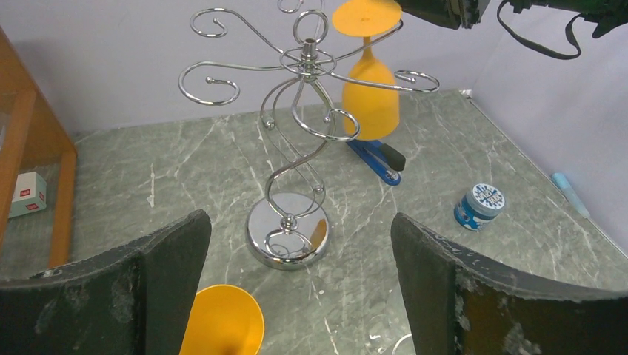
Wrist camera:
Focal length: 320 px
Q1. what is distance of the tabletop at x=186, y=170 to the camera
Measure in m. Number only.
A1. 0.613

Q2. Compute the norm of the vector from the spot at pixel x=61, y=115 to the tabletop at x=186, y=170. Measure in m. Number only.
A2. 0.268

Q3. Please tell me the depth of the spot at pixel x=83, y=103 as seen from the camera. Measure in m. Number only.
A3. 0.612

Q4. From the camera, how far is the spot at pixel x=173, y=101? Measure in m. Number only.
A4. 0.669

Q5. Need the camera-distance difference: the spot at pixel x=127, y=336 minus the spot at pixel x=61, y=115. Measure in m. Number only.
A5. -0.531

